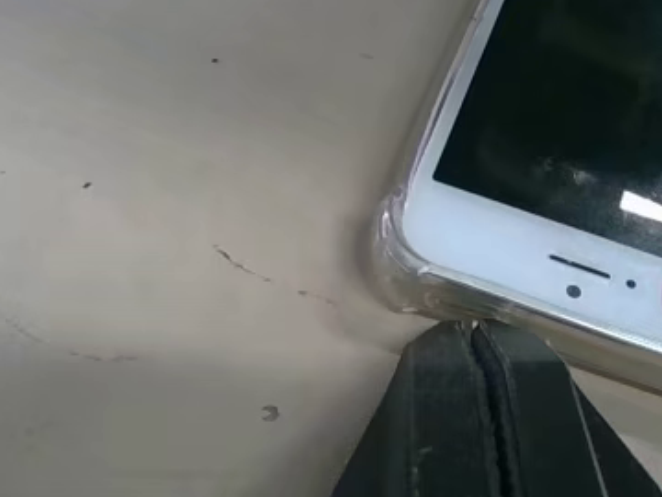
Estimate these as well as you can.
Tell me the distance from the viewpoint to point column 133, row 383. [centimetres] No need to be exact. 10
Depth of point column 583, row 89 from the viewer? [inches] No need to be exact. 5
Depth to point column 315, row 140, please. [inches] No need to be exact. 5
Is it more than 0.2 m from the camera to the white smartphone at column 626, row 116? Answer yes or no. no
